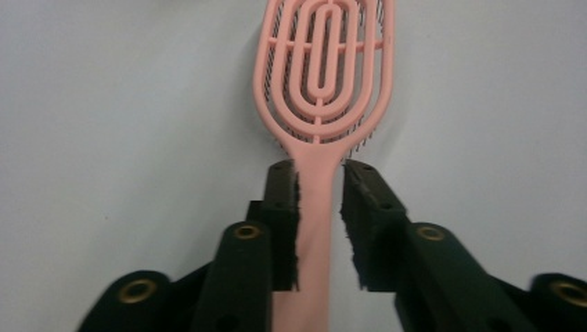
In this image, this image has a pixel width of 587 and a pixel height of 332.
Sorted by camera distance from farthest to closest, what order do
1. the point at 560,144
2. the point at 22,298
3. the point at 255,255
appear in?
the point at 560,144 → the point at 22,298 → the point at 255,255

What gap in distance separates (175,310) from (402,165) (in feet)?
0.510

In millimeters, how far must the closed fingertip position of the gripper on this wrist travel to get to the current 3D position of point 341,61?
87

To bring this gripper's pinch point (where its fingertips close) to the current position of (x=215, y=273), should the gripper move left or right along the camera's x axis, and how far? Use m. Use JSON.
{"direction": "left", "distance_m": 0.025}

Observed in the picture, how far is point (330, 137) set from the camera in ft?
0.505

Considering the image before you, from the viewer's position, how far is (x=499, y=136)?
0.188m

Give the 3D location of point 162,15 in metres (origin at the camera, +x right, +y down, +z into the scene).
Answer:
(-0.095, -0.110, 0.218)

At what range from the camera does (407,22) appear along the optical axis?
0.700 feet

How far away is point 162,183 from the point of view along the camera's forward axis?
18.2 centimetres

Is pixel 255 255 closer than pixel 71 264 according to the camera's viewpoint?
Yes

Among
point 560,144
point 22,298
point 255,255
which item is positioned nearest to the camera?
point 255,255

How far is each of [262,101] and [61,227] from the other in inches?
5.53

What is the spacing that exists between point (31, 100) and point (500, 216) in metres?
0.306

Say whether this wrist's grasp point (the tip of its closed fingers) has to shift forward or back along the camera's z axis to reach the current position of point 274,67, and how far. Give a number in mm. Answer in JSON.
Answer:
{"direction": "forward", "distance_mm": 50}

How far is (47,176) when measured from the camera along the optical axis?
0.606ft

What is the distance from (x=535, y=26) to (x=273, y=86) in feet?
0.644

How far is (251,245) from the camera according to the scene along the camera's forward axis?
0.067 m

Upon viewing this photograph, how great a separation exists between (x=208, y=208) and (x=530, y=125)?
0.208m

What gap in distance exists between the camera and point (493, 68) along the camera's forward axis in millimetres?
202

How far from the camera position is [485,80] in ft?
0.653

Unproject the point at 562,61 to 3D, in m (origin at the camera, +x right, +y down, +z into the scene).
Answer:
(0.183, -0.071, 0.203)

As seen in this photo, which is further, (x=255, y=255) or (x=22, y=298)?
(x=22, y=298)

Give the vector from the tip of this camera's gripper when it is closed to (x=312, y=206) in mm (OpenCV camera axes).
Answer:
(-2, 10, 13)

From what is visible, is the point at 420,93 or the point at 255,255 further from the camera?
the point at 420,93

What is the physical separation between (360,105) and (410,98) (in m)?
0.066

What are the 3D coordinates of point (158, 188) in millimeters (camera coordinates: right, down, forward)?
(-82, 14, 181)

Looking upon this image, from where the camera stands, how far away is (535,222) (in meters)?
0.172
